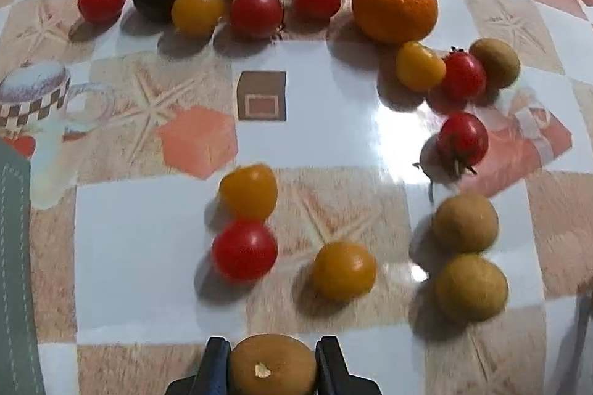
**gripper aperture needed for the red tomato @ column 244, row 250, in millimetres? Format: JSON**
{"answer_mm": 21}

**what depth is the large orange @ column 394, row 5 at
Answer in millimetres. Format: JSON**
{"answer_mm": 130}

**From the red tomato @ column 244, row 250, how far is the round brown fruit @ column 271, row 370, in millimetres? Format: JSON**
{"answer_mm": 38}

